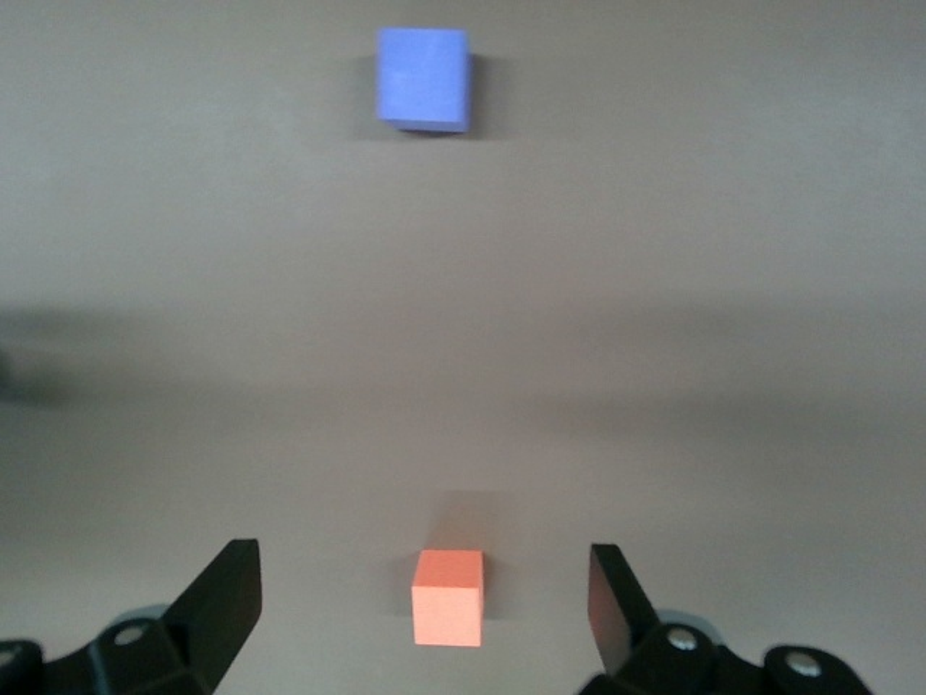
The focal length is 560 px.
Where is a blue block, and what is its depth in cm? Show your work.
Position in the image: (423, 64)
Edge pixels: (378, 80), (469, 80)
Size in pixels = 469 − 378 = 91 px
Actual size ≈ 6.4 cm
Depth = focal length × actual size / size in pixels = 560 × 6.4 / 91 = 39.4 cm
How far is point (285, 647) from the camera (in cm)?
60.2
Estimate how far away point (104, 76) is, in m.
0.459
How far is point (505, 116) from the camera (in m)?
0.447
